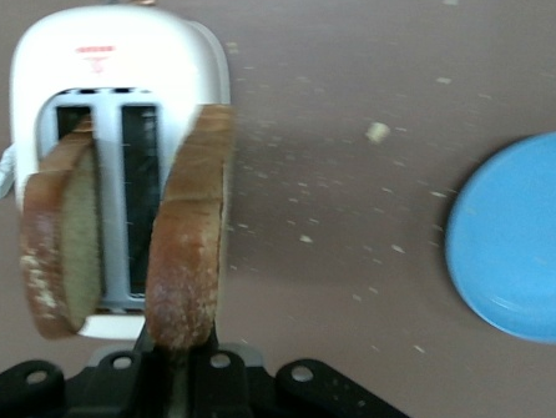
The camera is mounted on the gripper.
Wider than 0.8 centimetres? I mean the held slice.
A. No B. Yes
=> B. Yes
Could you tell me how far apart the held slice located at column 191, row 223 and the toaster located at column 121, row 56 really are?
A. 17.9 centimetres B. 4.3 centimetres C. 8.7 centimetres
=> A. 17.9 centimetres
